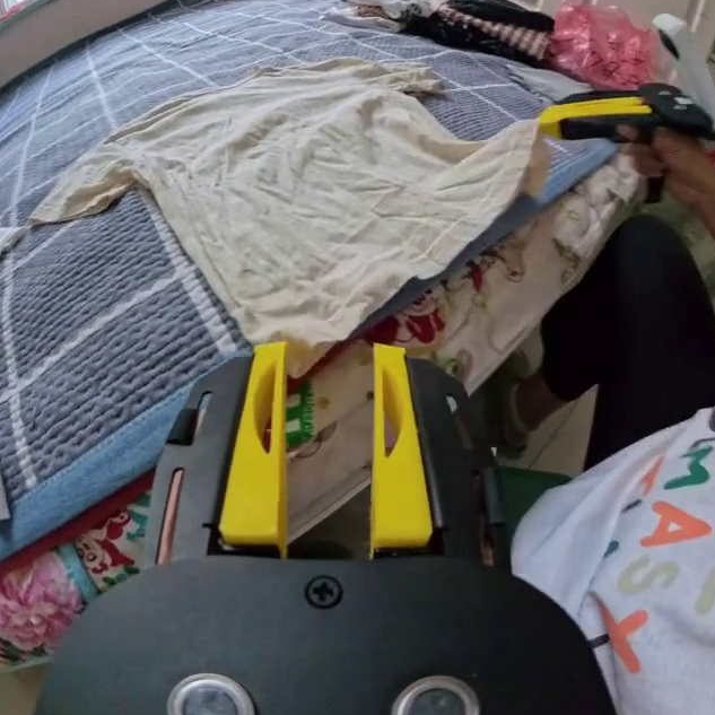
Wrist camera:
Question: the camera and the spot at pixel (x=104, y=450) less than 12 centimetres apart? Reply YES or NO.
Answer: NO

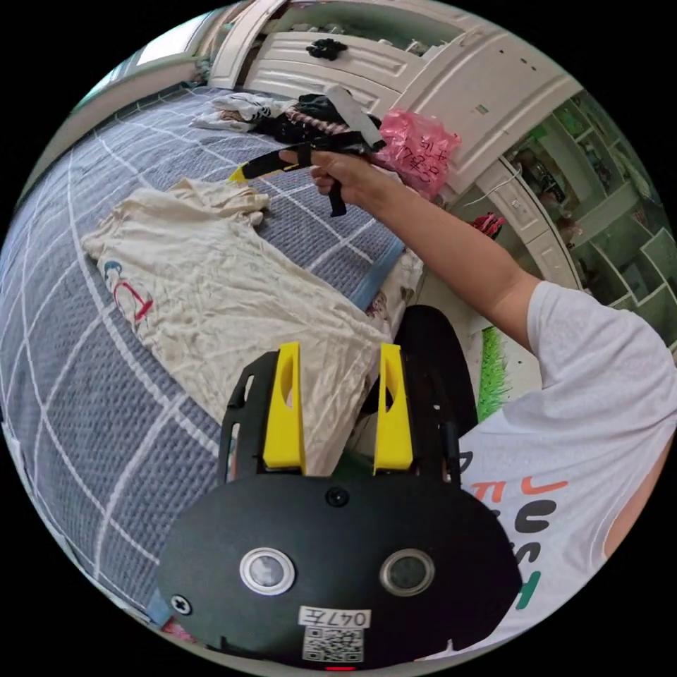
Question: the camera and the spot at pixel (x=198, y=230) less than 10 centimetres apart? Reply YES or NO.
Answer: NO

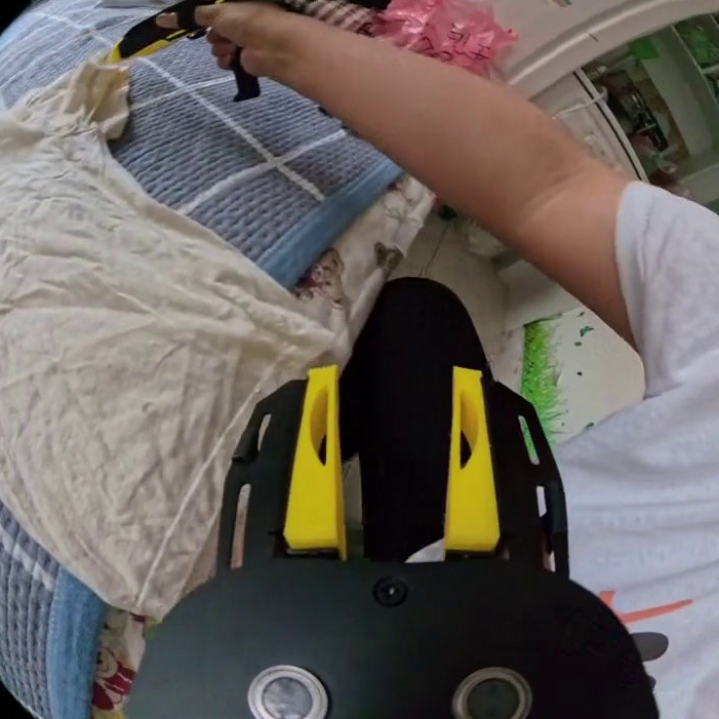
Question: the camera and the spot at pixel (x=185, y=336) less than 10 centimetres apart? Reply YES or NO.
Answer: NO

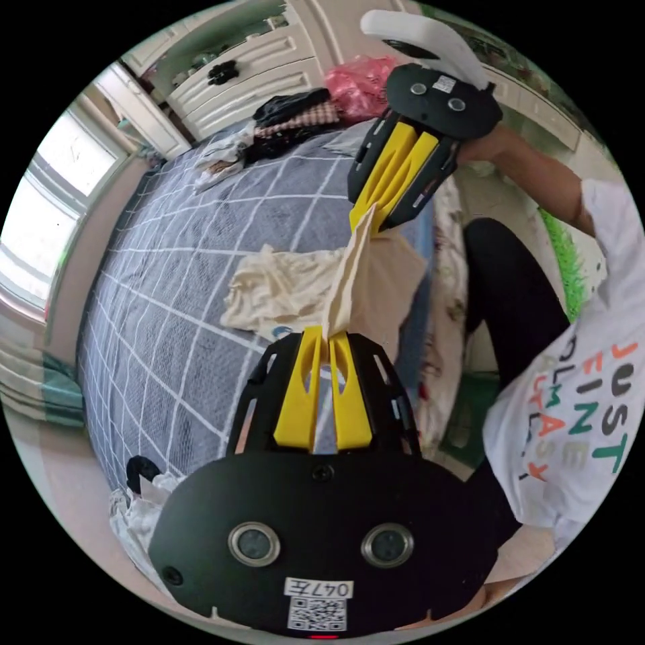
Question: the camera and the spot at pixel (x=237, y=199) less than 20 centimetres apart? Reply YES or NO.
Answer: NO

